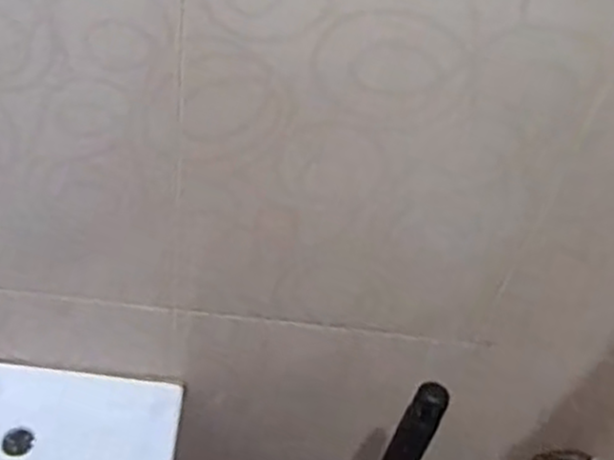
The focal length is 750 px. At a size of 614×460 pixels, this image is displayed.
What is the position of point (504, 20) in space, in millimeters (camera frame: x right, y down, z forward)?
(107, -117, 422)

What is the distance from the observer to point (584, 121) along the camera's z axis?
472 millimetres

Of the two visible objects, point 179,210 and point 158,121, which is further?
point 179,210

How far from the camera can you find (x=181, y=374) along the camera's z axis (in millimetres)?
684

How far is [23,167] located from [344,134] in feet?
0.729

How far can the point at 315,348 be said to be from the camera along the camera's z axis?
2.151ft

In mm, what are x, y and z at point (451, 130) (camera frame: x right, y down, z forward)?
(88, -63, 477)

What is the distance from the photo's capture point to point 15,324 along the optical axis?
0.644m

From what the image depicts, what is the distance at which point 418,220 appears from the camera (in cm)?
54.1

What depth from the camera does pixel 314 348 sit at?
0.656 meters

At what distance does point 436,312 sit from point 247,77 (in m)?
0.266

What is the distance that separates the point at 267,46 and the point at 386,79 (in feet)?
0.244

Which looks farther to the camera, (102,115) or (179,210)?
(179,210)

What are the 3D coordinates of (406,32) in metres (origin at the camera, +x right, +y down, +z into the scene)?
(0.055, -0.112, 0.425)

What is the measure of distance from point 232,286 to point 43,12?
0.890 feet

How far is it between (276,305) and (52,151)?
222 mm

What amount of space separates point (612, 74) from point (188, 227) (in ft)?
0.963

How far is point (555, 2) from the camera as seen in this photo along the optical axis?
415 millimetres

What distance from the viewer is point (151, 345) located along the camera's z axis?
2.170ft

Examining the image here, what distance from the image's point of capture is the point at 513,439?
76.2 centimetres
